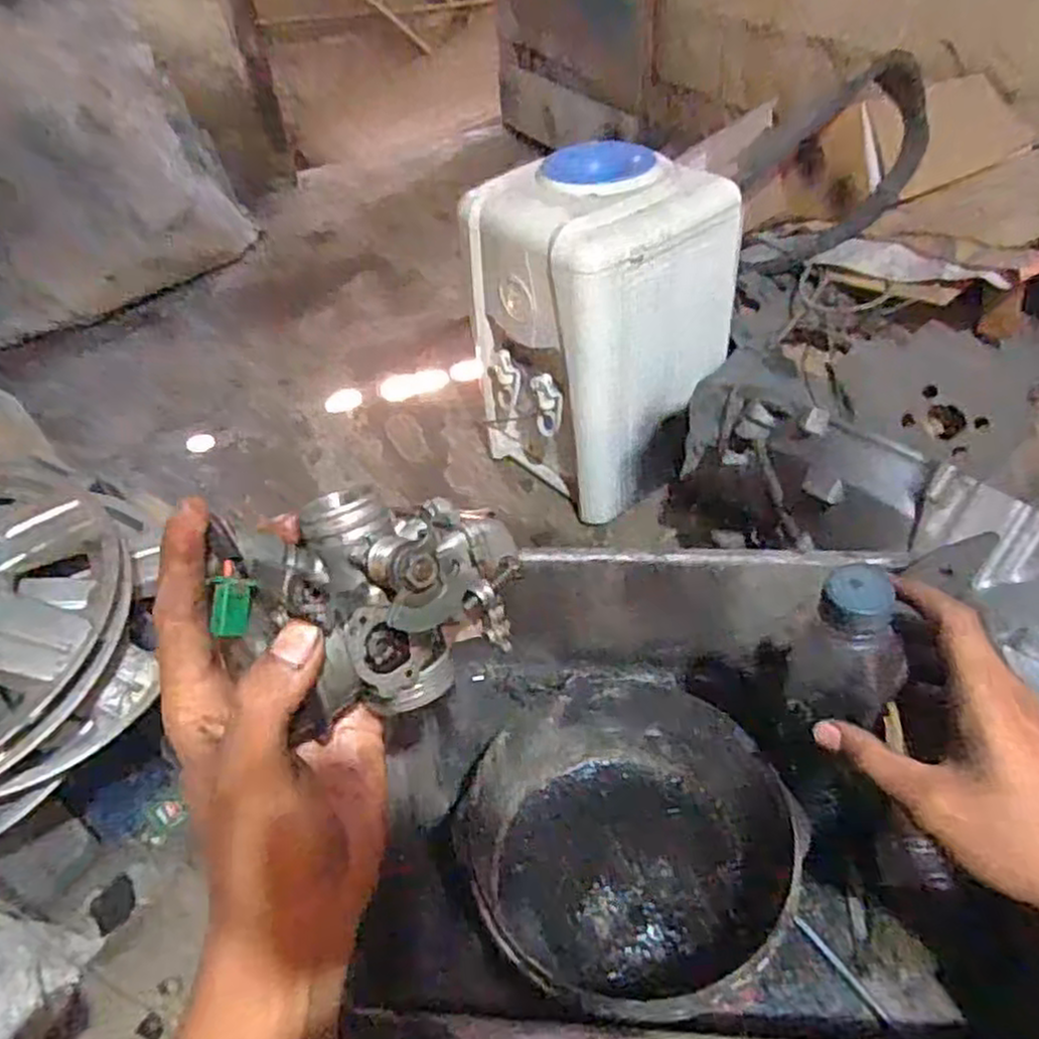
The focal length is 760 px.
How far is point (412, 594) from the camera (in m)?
0.263
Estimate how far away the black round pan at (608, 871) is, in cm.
50.6
